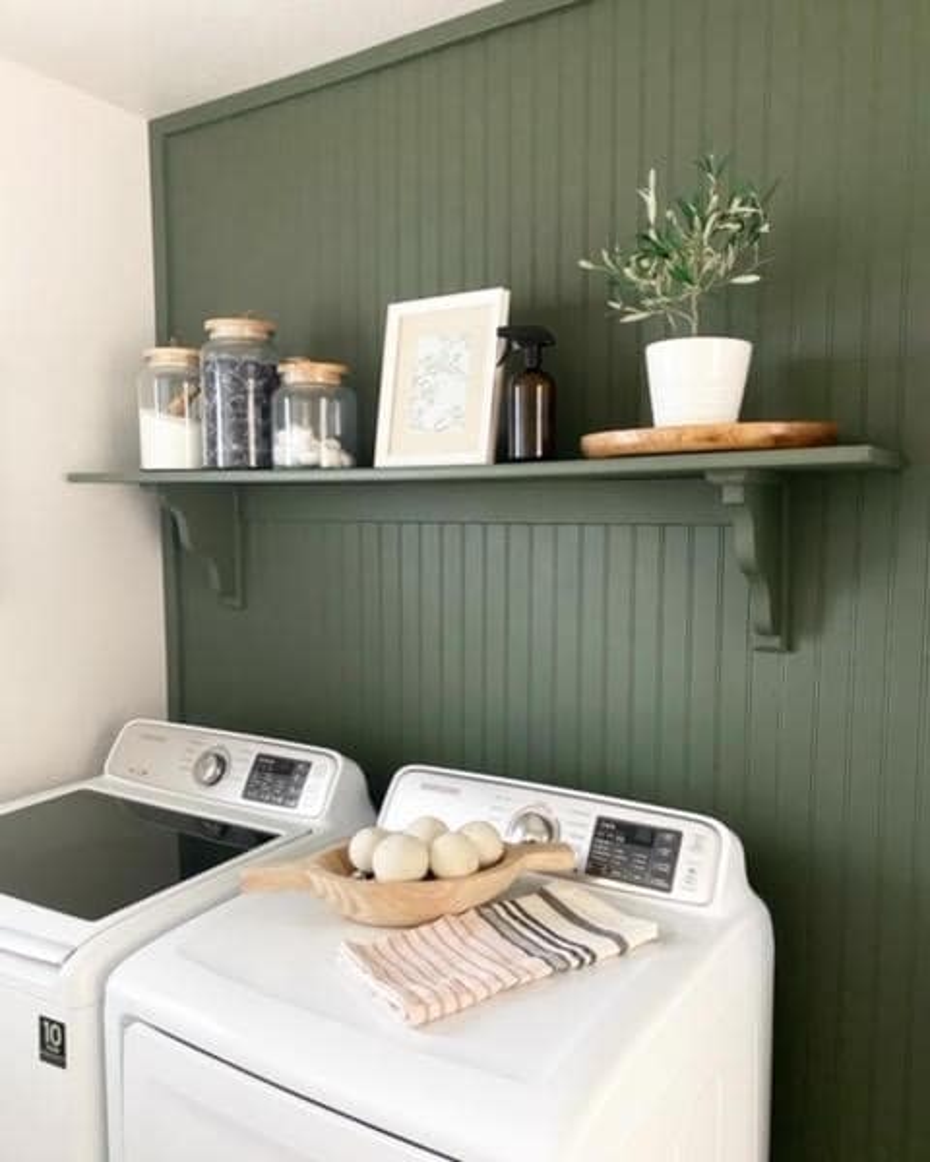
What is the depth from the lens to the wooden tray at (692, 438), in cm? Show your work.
Edges: (579, 446), (838, 431)
Actual size across the view ≈ 34.0 cm
Size in pixels = sqrt((838 - 579)^2 + (446 - 431)^2) = 259 px
Focal length ≈ 960 px
Distance = focal length * actual size / size in pixels = 960 * 34.0 / 259 = 126.0 cm
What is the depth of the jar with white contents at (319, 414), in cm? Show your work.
Edges: (312, 360), (312, 469)
Actual size across the view ≈ 19.4 cm
Size in pixels = 469 - 360 = 109 px
Distance = focal length * actual size / size in pixels = 960 * 19.4 / 109 = 170.9 cm
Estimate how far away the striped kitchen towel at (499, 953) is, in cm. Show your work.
Edges: (382, 999), (654, 921)
Actual size across the view ≈ 34.6 cm
Size in pixels = sqrt((654 - 382)^2 + (999 - 921)^2) = 283 px
Distance = focal length * actual size / size in pixels = 960 * 34.6 / 283 = 117.4 cm
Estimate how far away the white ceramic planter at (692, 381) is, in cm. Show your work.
Edges: (644, 365), (750, 365)
Actual size across the view ≈ 14.1 cm
Size in pixels = 750 - 644 = 106 px
Distance = focal length * actual size / size in pixels = 960 * 14.1 / 106 = 127.7 cm
